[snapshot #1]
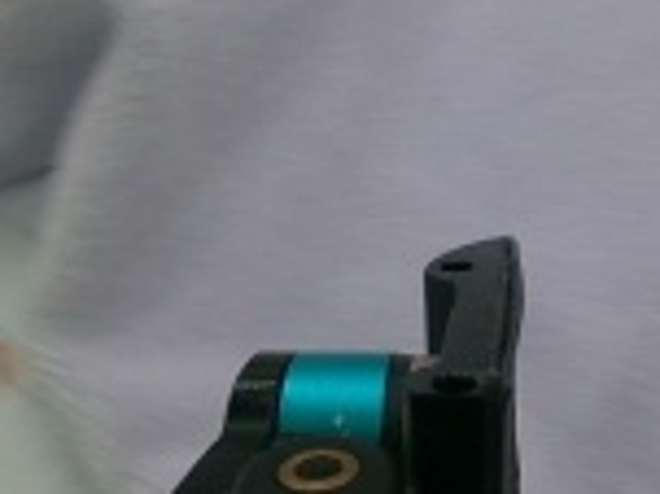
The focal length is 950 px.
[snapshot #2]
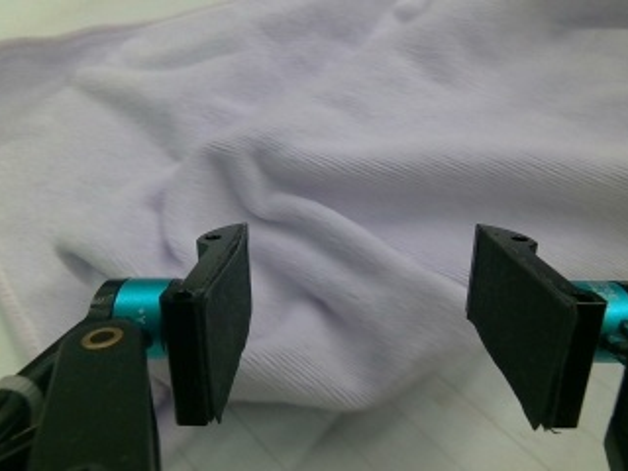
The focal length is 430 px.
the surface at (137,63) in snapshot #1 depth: 179mm
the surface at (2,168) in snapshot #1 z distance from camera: 181mm
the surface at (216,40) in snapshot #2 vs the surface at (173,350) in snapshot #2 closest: The surface at (173,350) in snapshot #2
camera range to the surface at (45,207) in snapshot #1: 174mm
